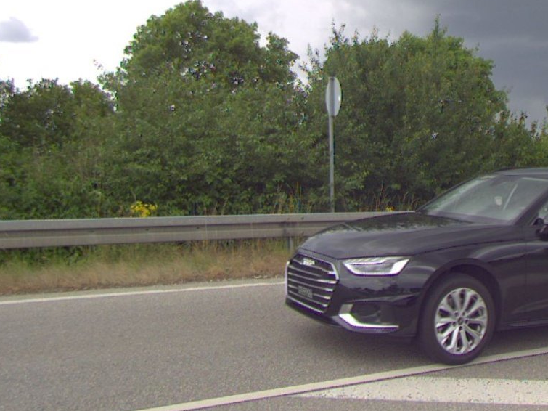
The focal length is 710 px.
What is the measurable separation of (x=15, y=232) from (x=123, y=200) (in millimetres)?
2290

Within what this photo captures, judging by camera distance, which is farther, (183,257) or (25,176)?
(25,176)

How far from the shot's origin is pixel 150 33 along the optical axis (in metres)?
32.5

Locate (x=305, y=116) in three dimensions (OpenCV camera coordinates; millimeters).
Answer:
(590, -1555, 12995)

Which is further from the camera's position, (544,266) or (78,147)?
(78,147)

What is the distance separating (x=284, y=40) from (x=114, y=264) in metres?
26.4

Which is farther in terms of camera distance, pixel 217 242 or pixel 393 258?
pixel 217 242

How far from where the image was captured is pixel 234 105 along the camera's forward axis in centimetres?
1191

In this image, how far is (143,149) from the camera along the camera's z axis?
11.9 m

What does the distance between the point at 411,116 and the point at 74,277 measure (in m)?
6.88

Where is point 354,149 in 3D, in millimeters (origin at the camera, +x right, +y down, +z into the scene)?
(1407, -925, 12268)

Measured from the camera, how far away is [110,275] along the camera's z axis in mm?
8620

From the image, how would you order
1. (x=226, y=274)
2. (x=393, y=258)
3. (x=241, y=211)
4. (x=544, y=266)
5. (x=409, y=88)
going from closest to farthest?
(x=544, y=266) → (x=393, y=258) → (x=226, y=274) → (x=241, y=211) → (x=409, y=88)

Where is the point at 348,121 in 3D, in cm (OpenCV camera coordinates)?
(147, -156, 1373)

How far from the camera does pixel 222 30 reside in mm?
31778

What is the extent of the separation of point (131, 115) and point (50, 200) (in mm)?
1694

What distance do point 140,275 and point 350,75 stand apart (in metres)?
6.38

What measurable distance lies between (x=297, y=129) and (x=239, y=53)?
68.0 feet

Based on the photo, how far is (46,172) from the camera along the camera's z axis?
36.3ft

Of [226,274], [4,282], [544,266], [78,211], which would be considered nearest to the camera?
[544,266]

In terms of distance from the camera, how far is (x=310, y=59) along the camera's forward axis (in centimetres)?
1445

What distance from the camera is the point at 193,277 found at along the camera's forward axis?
8874 mm

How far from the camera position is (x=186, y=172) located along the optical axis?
11.1 metres
